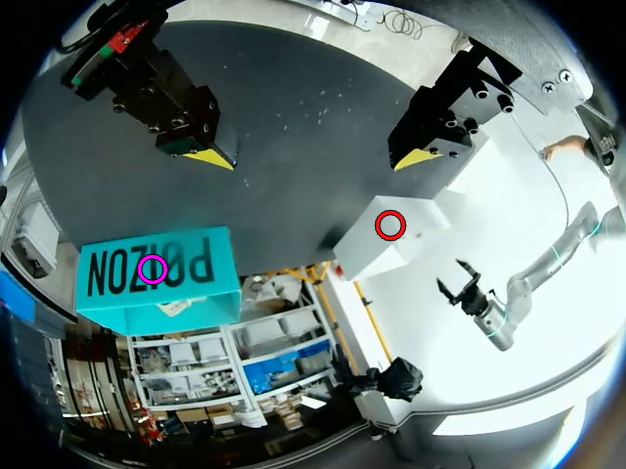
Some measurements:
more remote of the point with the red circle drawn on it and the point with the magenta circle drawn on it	The point with the red circle drawn on it
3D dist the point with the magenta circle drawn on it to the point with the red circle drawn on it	22.9 inches
